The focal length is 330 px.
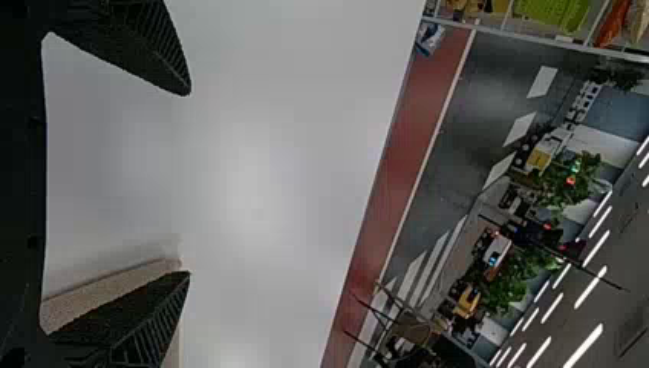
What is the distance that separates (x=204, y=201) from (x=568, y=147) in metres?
11.597

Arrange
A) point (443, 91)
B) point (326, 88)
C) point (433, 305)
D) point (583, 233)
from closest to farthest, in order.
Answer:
point (326, 88) < point (443, 91) < point (433, 305) < point (583, 233)

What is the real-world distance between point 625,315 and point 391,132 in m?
5.133

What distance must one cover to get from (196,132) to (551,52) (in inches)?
269.23

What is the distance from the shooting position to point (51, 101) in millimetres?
206

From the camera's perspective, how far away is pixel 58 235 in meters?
0.244

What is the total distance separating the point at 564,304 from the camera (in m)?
7.671

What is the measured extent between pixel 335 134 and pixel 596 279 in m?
8.436

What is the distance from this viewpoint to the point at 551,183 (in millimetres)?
8014

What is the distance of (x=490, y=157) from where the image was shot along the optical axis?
5579mm

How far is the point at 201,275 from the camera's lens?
37.9 centimetres

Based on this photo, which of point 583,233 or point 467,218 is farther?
point 583,233

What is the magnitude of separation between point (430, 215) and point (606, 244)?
6.036 m

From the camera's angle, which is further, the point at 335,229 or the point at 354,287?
the point at 354,287

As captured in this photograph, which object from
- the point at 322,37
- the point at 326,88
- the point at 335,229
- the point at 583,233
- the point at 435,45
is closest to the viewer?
the point at 322,37

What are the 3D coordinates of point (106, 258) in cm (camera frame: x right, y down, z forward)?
(-18.7, 6.5, 28.1)

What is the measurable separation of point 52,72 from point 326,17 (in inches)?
9.70

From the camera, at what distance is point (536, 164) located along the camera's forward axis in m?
7.645

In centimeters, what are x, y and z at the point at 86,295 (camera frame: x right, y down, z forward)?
(-20.3, 9.6, 27.9)

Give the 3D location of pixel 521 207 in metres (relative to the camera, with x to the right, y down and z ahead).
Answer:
(4.708, 0.603, 7.892)

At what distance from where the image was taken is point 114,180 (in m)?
0.257

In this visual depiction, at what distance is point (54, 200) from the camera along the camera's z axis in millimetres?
231

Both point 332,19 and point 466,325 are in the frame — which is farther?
point 466,325
